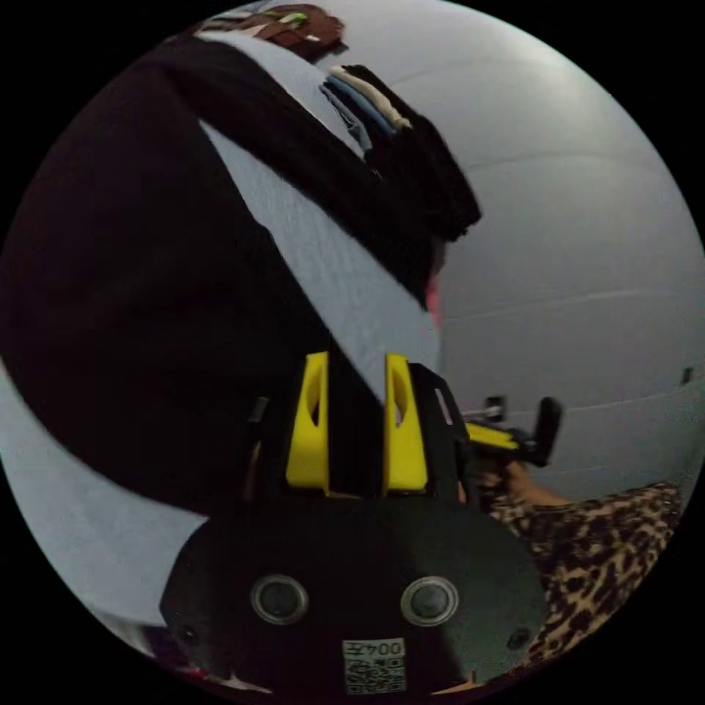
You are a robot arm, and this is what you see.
* **the spot at pixel <468, 205> distance to camera:** 43 cm
* **the spot at pixel <440, 192> distance from lens:** 39 cm
* **the spot at pixel <440, 192>–the spot at pixel <468, 205> distance:** 11 cm
